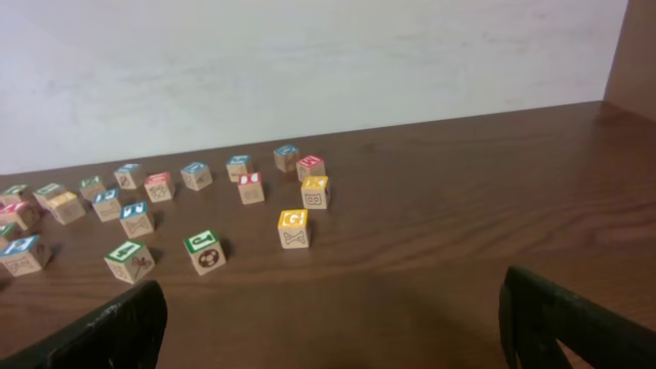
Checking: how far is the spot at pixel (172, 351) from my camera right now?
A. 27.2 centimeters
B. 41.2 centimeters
A
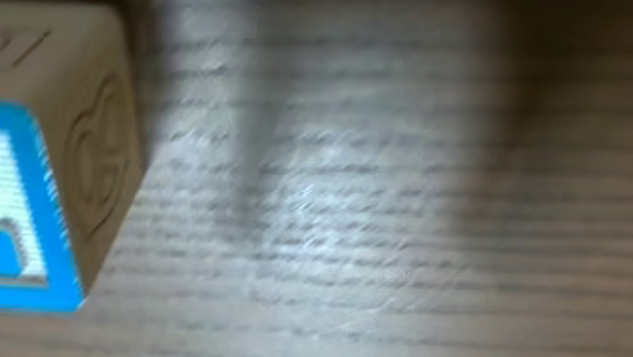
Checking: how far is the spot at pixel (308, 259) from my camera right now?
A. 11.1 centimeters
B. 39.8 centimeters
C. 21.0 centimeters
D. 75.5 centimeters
A
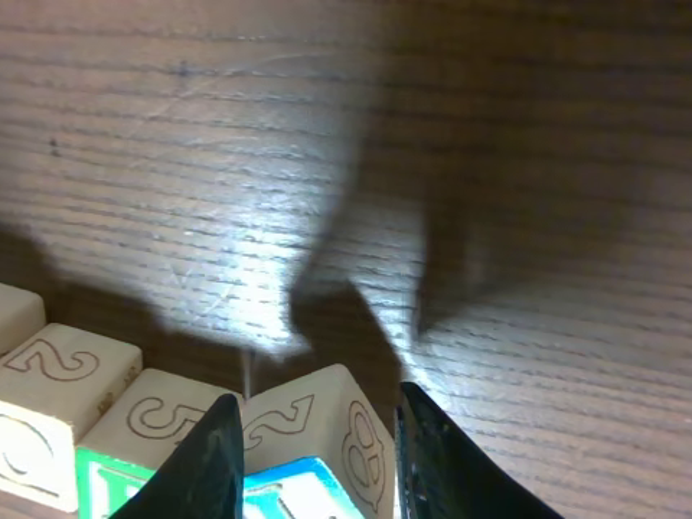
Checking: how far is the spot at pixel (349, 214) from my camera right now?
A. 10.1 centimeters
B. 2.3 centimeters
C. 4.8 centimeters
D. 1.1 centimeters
A
